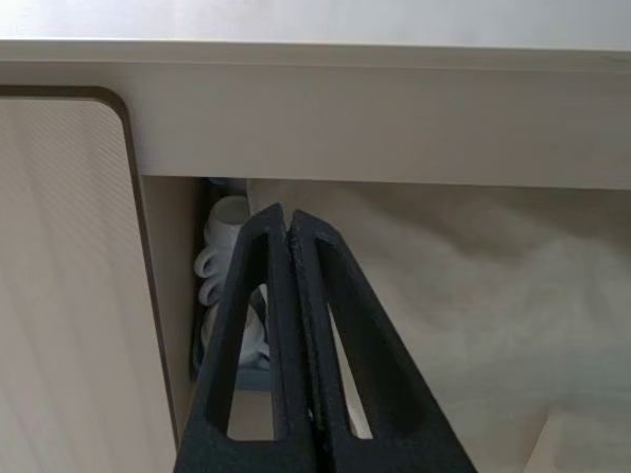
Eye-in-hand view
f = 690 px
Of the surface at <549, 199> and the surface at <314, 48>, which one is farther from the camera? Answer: the surface at <549, 199>
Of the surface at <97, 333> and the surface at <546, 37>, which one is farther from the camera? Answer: the surface at <97, 333>
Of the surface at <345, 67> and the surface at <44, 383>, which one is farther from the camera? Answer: the surface at <44, 383>
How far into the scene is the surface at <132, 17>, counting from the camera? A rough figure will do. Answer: 0.42 m
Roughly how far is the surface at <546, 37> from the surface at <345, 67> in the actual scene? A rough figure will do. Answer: 0.12 m
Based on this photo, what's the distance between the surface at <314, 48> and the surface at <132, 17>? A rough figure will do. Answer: 0.11 m
